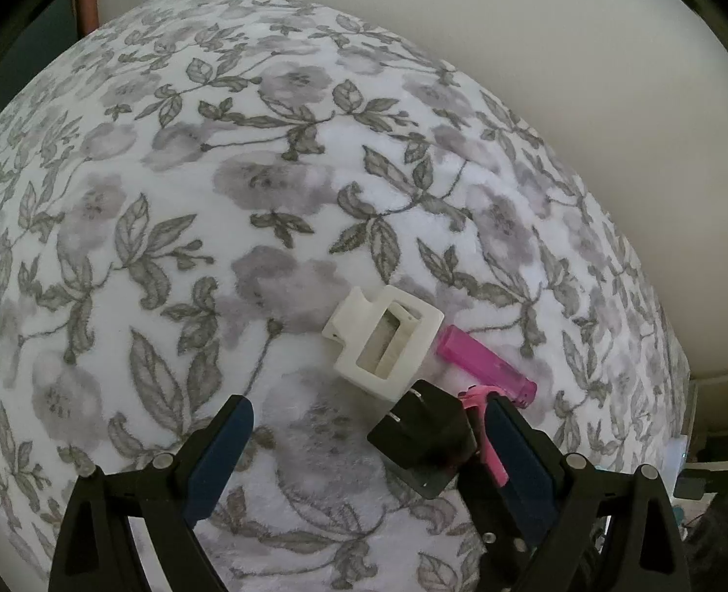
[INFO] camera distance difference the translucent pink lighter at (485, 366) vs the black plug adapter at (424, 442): 2.4 in
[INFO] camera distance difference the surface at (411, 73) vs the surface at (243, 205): 3.3 in
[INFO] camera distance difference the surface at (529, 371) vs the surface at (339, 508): 2.0 in
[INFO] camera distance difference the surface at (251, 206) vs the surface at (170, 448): 1.9 in
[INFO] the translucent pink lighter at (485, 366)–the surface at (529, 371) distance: 1.8 in
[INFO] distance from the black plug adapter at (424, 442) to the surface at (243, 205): 6.3 in
